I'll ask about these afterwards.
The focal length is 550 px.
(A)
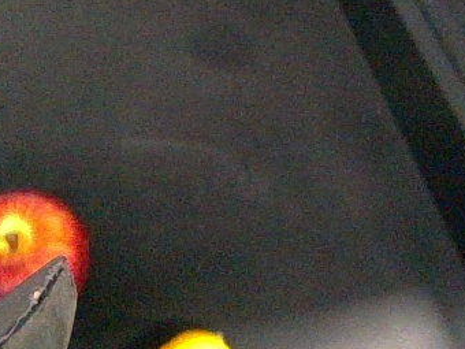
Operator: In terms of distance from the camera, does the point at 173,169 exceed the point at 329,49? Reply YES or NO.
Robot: NO
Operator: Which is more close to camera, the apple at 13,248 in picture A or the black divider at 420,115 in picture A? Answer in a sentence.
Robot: Measured from the camera, the closer of the apple at 13,248 in picture A and the black divider at 420,115 in picture A is the apple.
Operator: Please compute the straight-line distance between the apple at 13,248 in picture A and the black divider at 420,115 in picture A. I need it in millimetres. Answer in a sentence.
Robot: A straight line from the apple at 13,248 in picture A to the black divider at 420,115 in picture A would be 332 mm long.
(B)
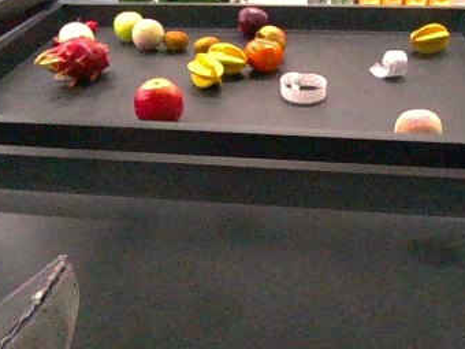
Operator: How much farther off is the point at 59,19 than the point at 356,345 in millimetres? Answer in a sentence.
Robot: The difference in camera distance, the point at 59,19 minus the point at 356,345, is 979 mm.
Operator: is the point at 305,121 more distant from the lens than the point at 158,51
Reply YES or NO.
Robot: NO
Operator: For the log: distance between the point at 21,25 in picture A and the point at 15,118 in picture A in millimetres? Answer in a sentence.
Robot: Taking depth into account, the point at 21,25 in picture A and the point at 15,118 in picture A are 97 mm apart.
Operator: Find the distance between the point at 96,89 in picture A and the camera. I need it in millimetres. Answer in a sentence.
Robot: The depth at the point at 96,89 in picture A is 432 mm.
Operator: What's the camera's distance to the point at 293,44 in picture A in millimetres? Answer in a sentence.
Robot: The point at 293,44 in picture A is at a depth of 505 mm.
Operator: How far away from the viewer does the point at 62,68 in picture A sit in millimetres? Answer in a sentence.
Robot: Judging by eye, the point at 62,68 in picture A is 437 mm from the camera.
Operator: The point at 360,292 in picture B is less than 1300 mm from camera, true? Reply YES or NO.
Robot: YES
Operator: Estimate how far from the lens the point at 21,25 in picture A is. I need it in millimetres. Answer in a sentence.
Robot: The picture puts the point at 21,25 in picture A at a depth of 451 mm.
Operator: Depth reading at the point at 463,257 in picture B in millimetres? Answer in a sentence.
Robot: Measured from the camera, the point at 463,257 in picture B is 711 mm away.
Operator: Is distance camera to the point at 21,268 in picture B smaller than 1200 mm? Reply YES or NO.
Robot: YES
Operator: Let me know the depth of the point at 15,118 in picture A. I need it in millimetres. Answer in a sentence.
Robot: The distance between the lens and the point at 15,118 in picture A is 404 mm.
